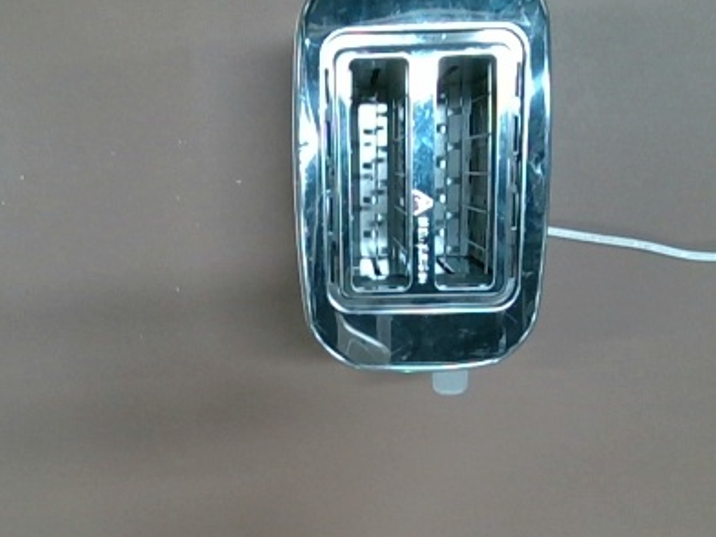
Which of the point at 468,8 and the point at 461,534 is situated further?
the point at 461,534

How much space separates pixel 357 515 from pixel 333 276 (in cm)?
30.8

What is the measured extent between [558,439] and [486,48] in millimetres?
372

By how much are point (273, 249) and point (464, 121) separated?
8.16 inches

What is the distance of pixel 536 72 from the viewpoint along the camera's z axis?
0.434 metres

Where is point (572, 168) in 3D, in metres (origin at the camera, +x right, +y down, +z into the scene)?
(0.180, -0.082, 0.614)

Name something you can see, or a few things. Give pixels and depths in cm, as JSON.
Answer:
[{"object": "toaster", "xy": [422, 163], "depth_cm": 44.1}]

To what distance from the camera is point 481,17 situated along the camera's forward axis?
42.6cm

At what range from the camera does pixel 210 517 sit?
2.133 ft

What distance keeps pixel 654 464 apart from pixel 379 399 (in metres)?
0.262

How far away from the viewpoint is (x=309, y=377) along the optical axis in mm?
634

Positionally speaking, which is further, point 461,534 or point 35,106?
point 461,534

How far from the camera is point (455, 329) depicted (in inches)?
17.71

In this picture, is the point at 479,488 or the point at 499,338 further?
the point at 479,488

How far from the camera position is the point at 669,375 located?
0.638m

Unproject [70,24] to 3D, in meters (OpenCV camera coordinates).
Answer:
(-0.239, -0.202, 0.592)

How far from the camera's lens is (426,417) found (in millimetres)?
641

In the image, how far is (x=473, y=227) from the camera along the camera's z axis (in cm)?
48.7
